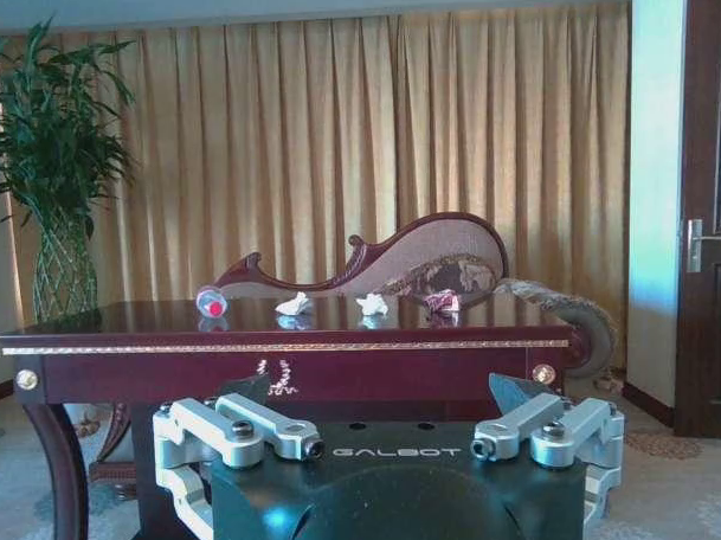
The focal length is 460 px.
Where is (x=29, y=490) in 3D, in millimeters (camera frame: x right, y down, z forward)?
(-1358, 906, 1868)

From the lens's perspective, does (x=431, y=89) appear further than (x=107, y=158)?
Yes

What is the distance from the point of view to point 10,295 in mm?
3081

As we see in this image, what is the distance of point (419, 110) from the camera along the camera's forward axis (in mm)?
2995

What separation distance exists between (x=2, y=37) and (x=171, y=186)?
4.285 ft

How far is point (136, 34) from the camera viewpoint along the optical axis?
301.8 centimetres

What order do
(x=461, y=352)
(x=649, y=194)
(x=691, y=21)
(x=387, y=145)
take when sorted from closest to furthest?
(x=461, y=352) < (x=691, y=21) < (x=649, y=194) < (x=387, y=145)

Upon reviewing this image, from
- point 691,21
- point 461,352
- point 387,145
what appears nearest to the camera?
point 461,352

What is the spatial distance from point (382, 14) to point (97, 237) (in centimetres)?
238.8

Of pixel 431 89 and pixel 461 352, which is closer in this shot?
pixel 461 352

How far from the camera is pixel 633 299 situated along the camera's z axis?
100.61 inches

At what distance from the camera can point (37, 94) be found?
2.421 metres

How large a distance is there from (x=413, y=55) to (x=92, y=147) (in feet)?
6.474

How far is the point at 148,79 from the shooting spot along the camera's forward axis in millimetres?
3038

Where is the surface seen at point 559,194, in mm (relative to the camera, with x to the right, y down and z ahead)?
(1291, -488, 3009)

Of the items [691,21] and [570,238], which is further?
[570,238]

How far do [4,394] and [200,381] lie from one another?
2.903 metres

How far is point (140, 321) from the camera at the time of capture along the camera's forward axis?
1.091m

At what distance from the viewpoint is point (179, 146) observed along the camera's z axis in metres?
3.067

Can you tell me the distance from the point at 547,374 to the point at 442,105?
8.049 feet

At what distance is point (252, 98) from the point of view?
9.914 ft

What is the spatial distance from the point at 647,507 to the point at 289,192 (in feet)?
8.109

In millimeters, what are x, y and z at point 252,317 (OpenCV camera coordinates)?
(-251, 112, 1082)
